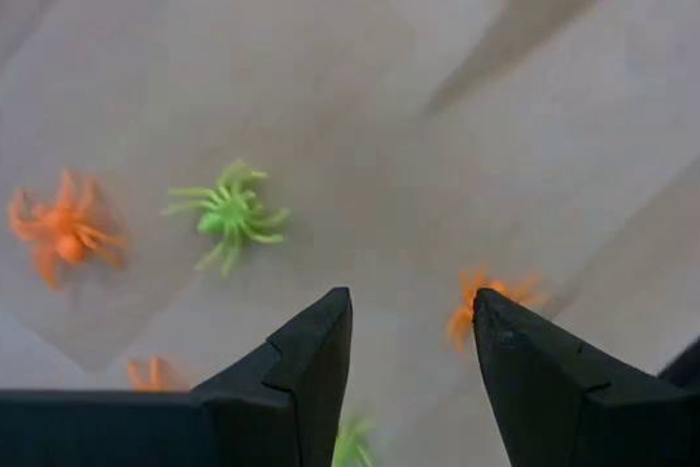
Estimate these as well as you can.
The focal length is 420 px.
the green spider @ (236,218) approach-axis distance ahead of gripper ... 2.3 cm.
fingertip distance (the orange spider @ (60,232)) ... 10.8 cm.
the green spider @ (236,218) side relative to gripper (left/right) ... Left.
